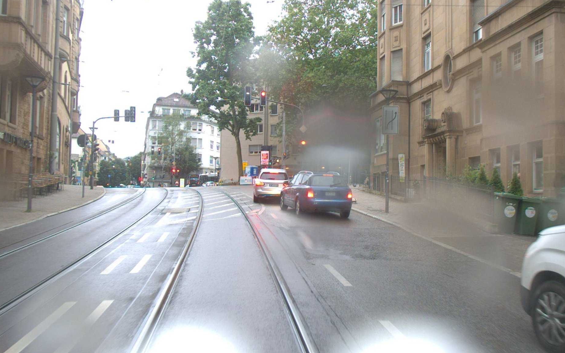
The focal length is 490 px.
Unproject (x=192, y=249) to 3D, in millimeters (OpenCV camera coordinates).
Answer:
(-1698, 1324, 9381)

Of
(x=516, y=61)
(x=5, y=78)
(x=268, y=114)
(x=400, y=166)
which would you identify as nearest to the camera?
(x=516, y=61)

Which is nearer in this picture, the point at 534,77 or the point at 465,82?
the point at 534,77

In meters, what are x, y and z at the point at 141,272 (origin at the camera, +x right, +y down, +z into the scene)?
(-2.03, 1.32, 7.11)

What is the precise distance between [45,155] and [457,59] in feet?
73.3

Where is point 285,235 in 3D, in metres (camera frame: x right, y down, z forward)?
(0.07, 1.29, 11.21)

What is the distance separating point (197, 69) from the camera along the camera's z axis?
2462 inches

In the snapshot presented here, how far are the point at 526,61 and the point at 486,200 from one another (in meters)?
4.77

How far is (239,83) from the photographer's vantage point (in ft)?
203

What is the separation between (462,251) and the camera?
33.1 ft

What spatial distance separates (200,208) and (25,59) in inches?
372

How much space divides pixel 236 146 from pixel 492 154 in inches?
2370

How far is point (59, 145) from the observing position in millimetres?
34006

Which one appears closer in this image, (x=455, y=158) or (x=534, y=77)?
(x=534, y=77)

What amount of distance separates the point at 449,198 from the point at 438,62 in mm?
9226

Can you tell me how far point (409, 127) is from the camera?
2755 cm

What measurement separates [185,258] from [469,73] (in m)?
16.8

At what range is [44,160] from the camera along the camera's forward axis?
27463 millimetres

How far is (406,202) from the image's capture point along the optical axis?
2297 cm

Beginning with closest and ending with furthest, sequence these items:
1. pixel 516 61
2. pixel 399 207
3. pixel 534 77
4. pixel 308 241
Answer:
pixel 308 241 < pixel 534 77 < pixel 516 61 < pixel 399 207

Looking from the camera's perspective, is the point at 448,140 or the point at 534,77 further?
the point at 448,140

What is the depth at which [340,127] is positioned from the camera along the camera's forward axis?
59.4 m

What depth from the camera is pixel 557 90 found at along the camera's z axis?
14.0 meters
